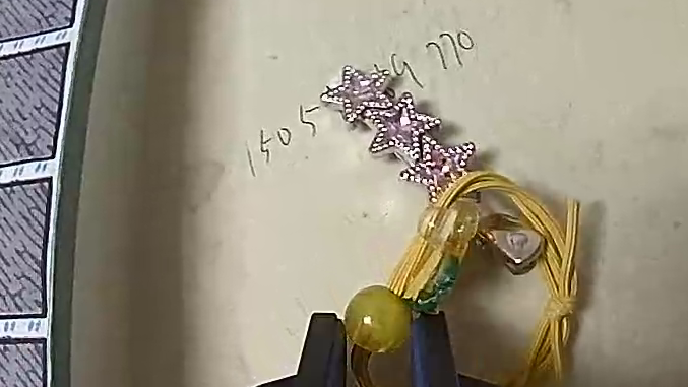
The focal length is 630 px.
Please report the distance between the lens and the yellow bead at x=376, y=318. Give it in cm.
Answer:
The yellow bead at x=376, y=318 sits about 11.6 cm away.
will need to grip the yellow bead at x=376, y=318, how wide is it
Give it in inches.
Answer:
Around 0.5 in, I'd say.
